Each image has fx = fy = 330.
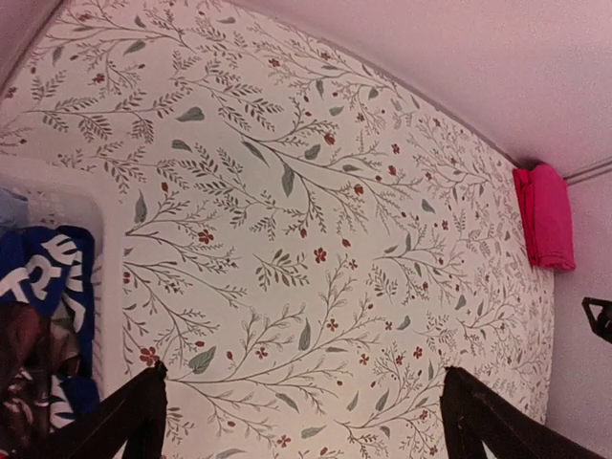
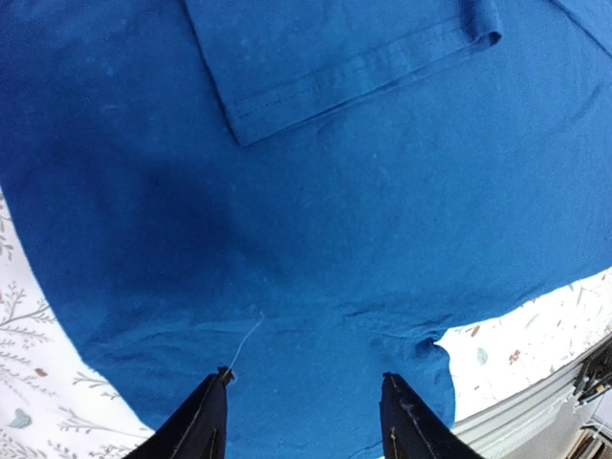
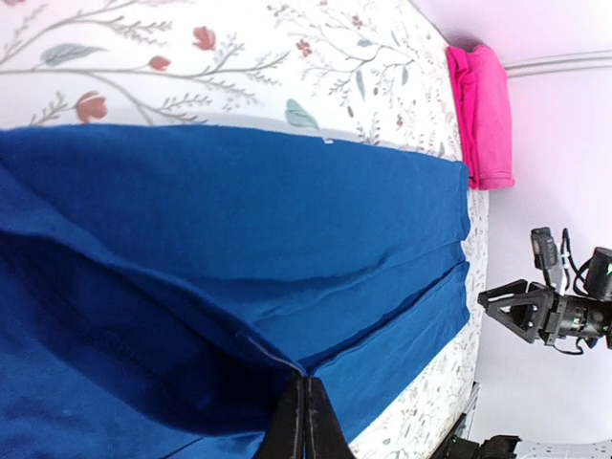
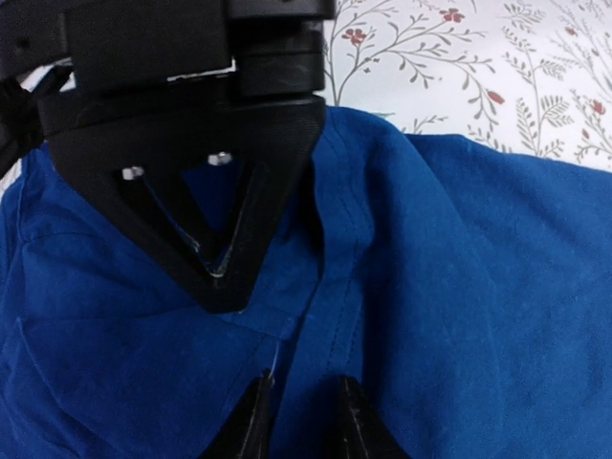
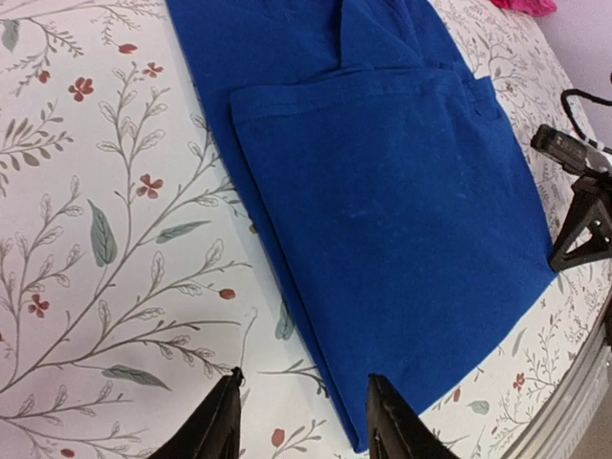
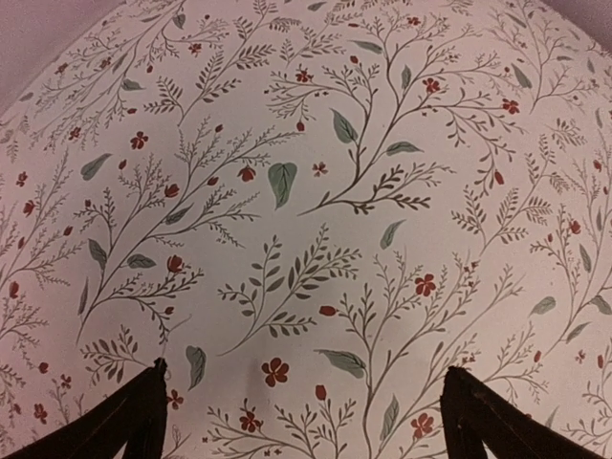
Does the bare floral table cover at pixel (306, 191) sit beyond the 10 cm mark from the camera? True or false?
True.
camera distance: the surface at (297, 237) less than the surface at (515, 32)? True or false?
True.
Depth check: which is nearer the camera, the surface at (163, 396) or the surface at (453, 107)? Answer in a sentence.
Of the surface at (163, 396) and the surface at (453, 107), the camera is closer to the surface at (163, 396).
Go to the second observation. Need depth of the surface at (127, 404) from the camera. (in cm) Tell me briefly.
The depth of the surface at (127, 404) is 14.2 cm.
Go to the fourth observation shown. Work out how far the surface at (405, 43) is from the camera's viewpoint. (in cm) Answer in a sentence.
The surface at (405, 43) has a depth from the camera of 17.2 cm.
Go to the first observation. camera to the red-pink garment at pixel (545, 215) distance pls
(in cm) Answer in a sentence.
Looking through the camera, the red-pink garment at pixel (545, 215) is about 60.4 cm away.
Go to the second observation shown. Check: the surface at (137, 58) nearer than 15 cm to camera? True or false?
True.
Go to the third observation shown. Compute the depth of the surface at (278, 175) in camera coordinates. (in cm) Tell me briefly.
The surface at (278, 175) sits 18.1 cm from the camera.
